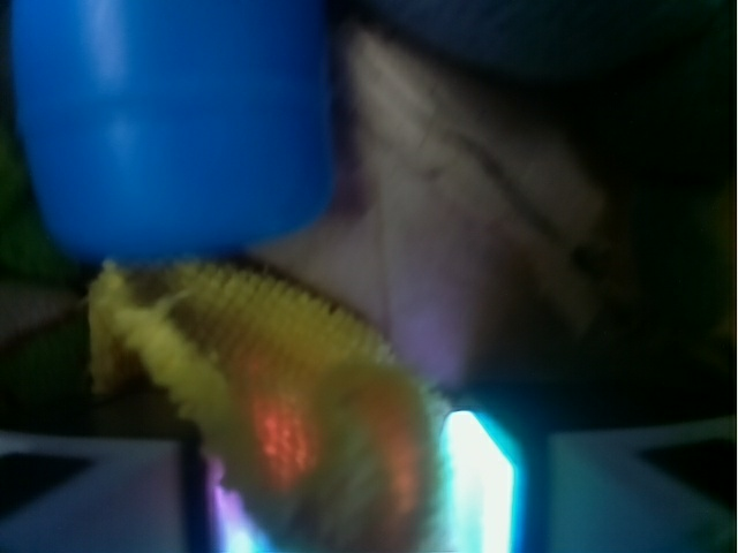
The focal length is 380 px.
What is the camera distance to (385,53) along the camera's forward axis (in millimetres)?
51

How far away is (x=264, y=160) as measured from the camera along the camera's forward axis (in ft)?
0.123

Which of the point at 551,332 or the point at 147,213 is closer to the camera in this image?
the point at 147,213

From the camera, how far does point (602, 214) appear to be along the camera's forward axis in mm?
53

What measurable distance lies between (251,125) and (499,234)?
0.124ft

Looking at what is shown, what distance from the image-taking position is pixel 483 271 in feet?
0.188

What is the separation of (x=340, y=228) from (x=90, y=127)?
0.112 feet

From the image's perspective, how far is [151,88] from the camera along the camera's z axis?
32mm

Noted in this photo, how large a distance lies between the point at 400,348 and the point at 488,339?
14 millimetres

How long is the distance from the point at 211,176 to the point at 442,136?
0.107 ft

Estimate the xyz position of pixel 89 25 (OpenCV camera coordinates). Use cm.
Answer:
(-2.3, -2.2, 3.0)

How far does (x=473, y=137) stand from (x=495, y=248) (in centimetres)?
1.6

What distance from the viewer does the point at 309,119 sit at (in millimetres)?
40

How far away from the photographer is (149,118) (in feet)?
0.107

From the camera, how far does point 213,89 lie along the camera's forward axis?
3.3 centimetres

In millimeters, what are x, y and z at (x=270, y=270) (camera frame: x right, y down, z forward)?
(-13, -2, 61)

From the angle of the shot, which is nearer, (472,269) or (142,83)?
(142,83)

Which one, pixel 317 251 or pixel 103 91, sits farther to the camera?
pixel 317 251

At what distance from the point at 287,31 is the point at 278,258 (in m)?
0.033

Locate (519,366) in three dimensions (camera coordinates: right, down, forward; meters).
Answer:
(0.027, 0.014, 0.060)

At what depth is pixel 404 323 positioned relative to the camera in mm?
61
